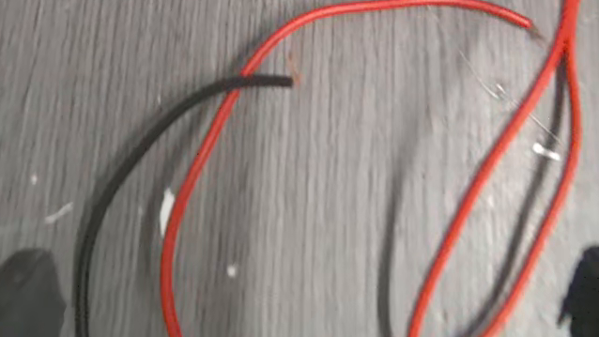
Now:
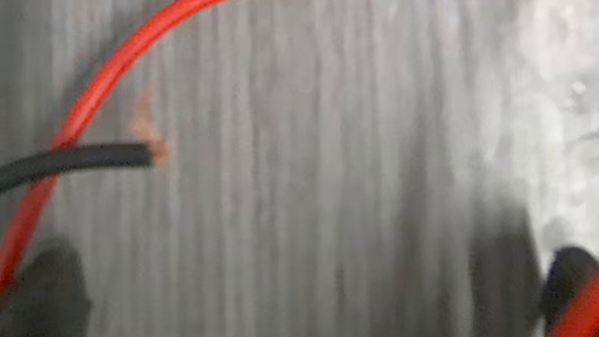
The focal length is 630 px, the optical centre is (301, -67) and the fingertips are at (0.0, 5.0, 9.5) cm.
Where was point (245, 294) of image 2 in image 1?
[319, 178]
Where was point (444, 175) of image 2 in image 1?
[427, 126]
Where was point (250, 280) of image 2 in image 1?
[322, 171]
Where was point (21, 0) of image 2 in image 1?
[213, 9]
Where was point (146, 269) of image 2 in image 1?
[269, 158]
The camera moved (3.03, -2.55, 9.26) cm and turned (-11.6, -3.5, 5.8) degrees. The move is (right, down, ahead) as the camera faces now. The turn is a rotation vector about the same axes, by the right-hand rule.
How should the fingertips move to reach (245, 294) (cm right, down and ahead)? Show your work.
Same point in image 1: (319, 178)
Lens distortion: small
With the camera's turn undone = (319, 178) rotated by (11.6, 3.5, -5.8) degrees = (373, 36)
Parallax in y = 36 - 294 = -258 px
Pixels from centre = 36 - (-67) = 103 px
Depth = (focal length · move down - pixels from centre · move ahead) / parallax = (630 · (-2.55) - 103 · 9.26) / (-258) = (-1606.5 - 953.78) / (-258) = -2560.28 / (-258) = 9.9 cm
Right of the camera ≈ -0.9 cm
Down from the camera ≈ 5.3 cm
From the fingertips = (right, down, depth) - fingertips = (-0.9, 5.3, 9.9) - (0.0, 5.0, 9.5) = (-0.9, 0.3, 0.4) cm
Between the fingers? yes
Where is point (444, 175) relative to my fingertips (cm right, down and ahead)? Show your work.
Same point in image 1: (427, 126)
Lens distortion: small
With the camera's turn undone = (427, 126) rotated by (11.6, 3.5, -5.8) degrees = (474, -20)
Parallax in y = -20 - 175 = -195 px
Pixels from centre = -20 - (-67) = 47 px
Depth = (focal length · move down - pixels from centre · move ahead) / parallax = (630 · (-2.55) - 47 · 9.26) / (-195) = (-1606.5 - 435.22) / (-195) = -2041.72 / (-195) = 10.5 cm
Right of the camera ≈ 2.4 cm
Down from the camera ≈ 3.8 cm
From the fingertips = (right, down, depth) - fingertips = (2.4, 3.8, 10.5) - (0.0, 5.0, 9.5) = (2.4, -1.2, 1.0) cm
Between the fingers? maybe
